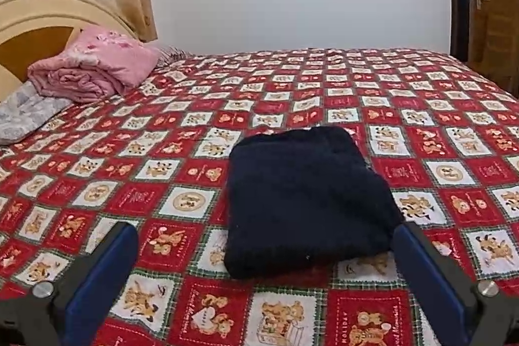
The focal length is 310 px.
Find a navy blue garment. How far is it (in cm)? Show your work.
Pixel: (303, 195)
Endpoints: (227, 211), (387, 183)
Span in pixels = sqrt((387 - 227)**2 + (211 - 183)**2) = 162 px
True span ~ 20.0 cm
Distance from the camera = focal length * true span / span in pixels = 310 * 20.0 / 162 = 38.3 cm
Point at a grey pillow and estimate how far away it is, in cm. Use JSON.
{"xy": [14, 115], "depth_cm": 87.9}
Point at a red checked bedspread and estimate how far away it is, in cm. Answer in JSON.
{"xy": [373, 325], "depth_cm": 26.3}
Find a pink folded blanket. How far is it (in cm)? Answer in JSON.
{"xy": [93, 66], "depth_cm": 105.3}
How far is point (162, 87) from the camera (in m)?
1.130
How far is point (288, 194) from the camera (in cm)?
37.9
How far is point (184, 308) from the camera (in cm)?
30.3
